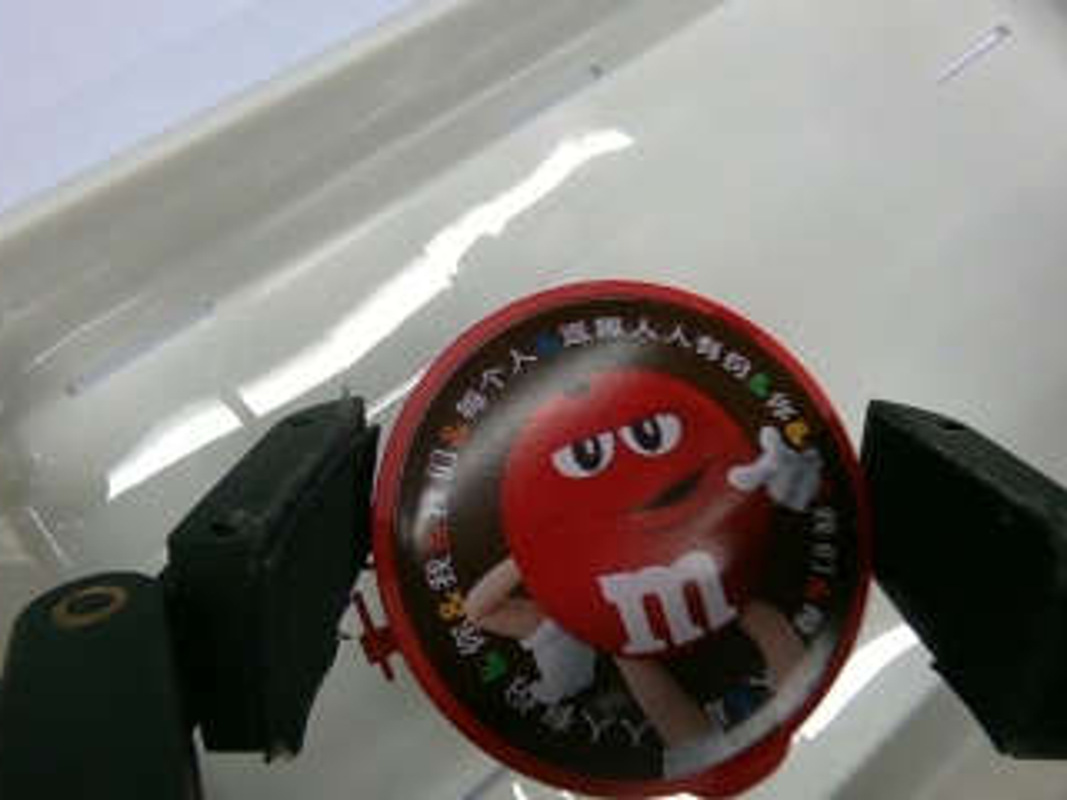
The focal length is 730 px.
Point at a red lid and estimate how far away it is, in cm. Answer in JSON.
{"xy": [621, 515], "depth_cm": 9.0}
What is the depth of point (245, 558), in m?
0.065
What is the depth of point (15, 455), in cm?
15.2
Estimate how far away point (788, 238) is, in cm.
19.2
